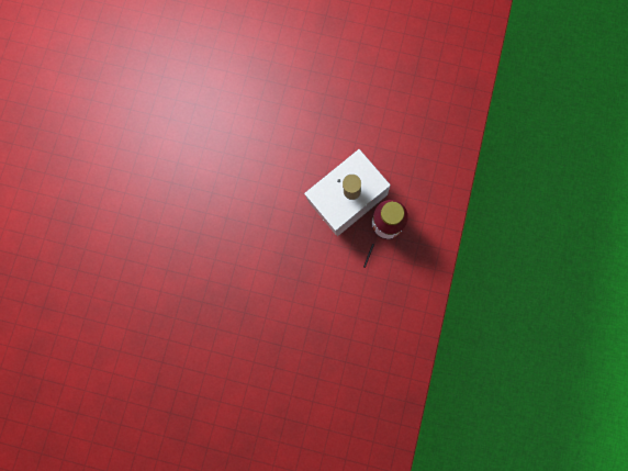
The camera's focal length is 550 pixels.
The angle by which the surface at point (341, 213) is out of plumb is 90 deg.
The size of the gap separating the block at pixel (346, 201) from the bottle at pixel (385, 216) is 1 cm.
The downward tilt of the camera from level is 82 deg.
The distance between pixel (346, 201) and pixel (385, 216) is 7 cm.
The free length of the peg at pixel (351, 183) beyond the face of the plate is 5 cm.
